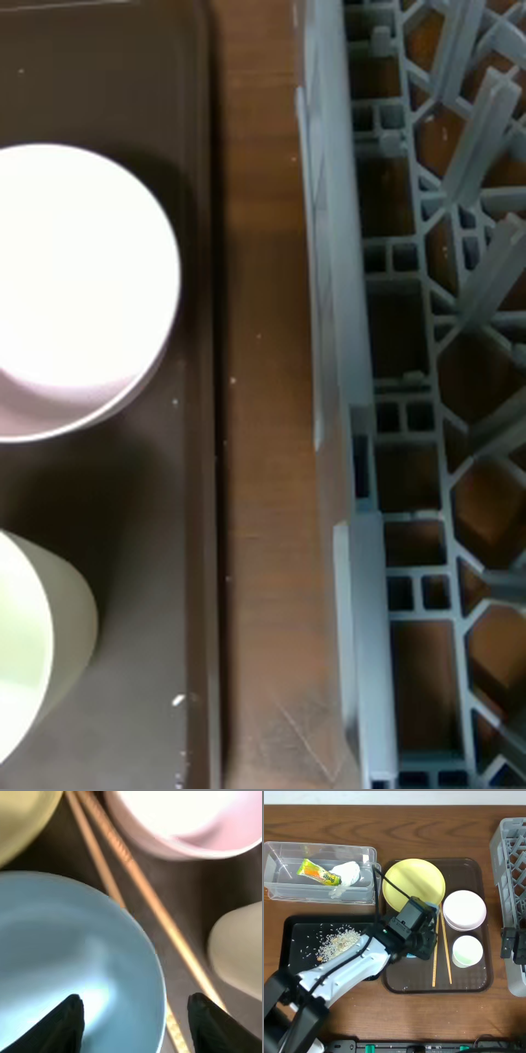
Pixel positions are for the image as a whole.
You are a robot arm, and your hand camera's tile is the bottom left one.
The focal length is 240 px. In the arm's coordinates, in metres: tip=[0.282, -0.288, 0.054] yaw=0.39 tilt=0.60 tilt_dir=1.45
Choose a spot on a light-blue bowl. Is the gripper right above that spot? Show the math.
Light-blue bowl: at (8, 965)
Spot straight below the gripper: (105, 982)
Offset right in the image ≈ -0.054 m
Offset up in the image ≈ 0.010 m
Image right, in the arm's axes = (cos(yaw), sin(yaw)) = (cos(0.39), sin(0.39)) = (0.925, 0.380)
Image up, in the arm's axes = (-sin(yaw), cos(yaw)) = (-0.380, 0.925)
Move = offset right * image right + offset up * image up = -0.054 * (0.925, 0.380) + 0.010 * (-0.380, 0.925) = (-0.054, -0.011) m
Goal = tip + move = (0.282, -0.288) + (-0.054, -0.011) = (0.228, -0.299) m
Length of the move = sqrt((-0.054)^2 + (-0.011)^2) = 0.055 m
Lined up (within 0.02 m)? 0.055 >= 0.02, so no
